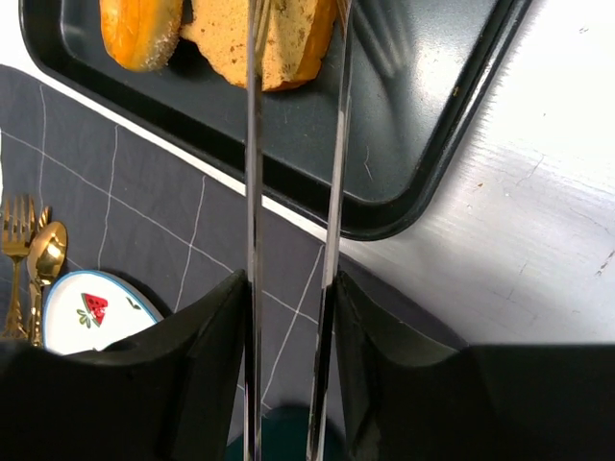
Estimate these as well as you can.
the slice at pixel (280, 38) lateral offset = Left by 0.3in
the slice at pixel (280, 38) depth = 7.5in
